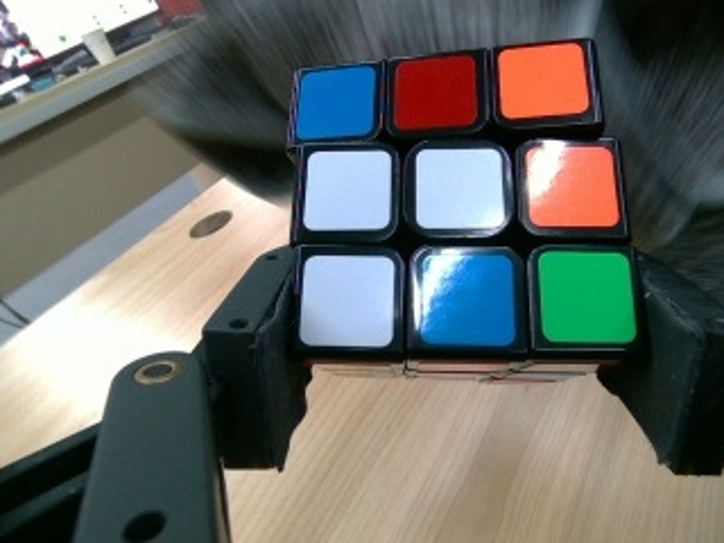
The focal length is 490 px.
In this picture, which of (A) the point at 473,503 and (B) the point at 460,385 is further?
(B) the point at 460,385

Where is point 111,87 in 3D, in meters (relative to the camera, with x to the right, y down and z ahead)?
(-0.755, -0.560, 1.549)

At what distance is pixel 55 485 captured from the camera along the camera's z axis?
6.8cm

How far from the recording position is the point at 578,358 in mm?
80

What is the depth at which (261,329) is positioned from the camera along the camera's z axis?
0.247 ft

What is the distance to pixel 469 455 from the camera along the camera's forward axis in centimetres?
22.3

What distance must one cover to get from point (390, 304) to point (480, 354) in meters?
0.018

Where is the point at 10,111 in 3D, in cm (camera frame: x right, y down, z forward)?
(-92.1, -42.0, 136.3)

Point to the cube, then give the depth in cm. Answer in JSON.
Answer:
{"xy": [455, 204], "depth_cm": 9.0}

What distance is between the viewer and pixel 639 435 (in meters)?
0.201

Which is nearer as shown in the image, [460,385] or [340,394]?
[460,385]

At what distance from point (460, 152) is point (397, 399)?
0.195 meters

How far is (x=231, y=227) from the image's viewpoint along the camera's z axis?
1.670 ft

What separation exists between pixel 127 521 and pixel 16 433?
1.279 ft

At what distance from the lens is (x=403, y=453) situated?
0.237 m

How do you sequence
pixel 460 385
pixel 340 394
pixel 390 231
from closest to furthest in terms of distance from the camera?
1. pixel 390 231
2. pixel 460 385
3. pixel 340 394

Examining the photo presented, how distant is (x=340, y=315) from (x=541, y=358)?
0.116 ft

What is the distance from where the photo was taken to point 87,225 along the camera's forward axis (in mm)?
1546
